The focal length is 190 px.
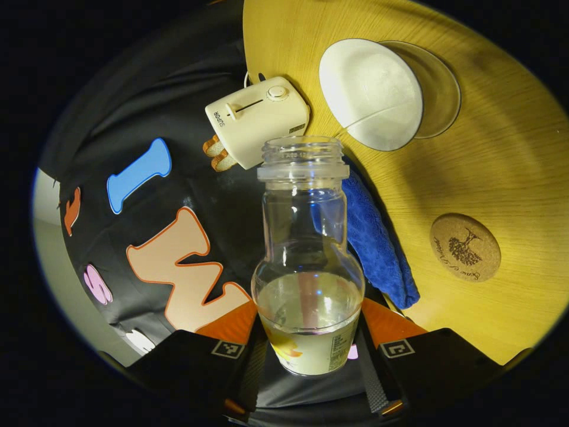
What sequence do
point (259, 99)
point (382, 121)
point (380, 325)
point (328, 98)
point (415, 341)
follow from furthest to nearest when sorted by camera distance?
point (259, 99), point (328, 98), point (382, 121), point (380, 325), point (415, 341)

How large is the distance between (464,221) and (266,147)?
19.4cm

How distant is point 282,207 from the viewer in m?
0.083

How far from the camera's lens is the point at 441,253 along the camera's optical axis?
18.5 centimetres

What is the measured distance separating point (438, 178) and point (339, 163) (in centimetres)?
13.7

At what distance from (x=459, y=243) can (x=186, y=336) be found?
10.26 inches

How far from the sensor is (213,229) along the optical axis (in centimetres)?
48.4

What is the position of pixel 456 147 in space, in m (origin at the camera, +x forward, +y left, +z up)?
(0.098, -0.136, 0.064)

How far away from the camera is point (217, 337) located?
7.7 cm

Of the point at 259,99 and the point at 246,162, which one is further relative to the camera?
the point at 246,162

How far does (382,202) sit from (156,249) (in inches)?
22.49

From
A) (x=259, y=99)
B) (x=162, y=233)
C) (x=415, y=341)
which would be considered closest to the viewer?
(x=415, y=341)

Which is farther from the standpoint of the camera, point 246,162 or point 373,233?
point 246,162

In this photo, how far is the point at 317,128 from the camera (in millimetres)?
340

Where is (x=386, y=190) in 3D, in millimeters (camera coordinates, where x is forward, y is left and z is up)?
(243, -146, 40)

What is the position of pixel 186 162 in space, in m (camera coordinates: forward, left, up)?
(0.504, 0.299, 0.171)

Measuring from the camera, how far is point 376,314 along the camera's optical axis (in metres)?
0.094

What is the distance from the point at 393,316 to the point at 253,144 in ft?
1.144

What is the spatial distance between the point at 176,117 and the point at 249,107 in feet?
1.379

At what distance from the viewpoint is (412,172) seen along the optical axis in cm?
17.3

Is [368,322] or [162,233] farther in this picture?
[162,233]

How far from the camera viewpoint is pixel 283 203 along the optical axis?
3.23 inches

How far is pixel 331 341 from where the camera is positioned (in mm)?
78
